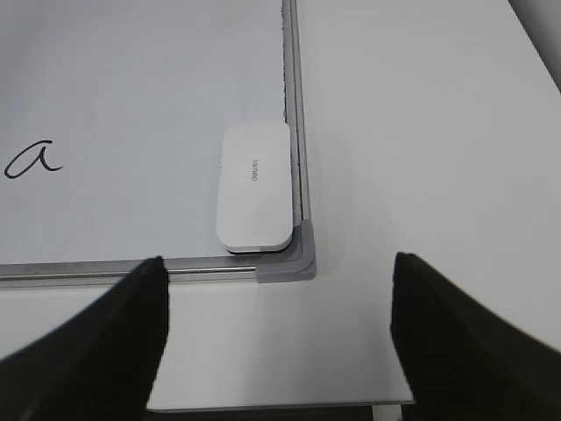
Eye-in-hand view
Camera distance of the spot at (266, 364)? I'd estimate 12.2 inches.
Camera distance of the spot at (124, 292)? I'd estimate 3.8 inches.
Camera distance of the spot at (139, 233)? I'd estimate 14.5 inches.
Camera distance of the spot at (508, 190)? I'd estimate 15.2 inches.
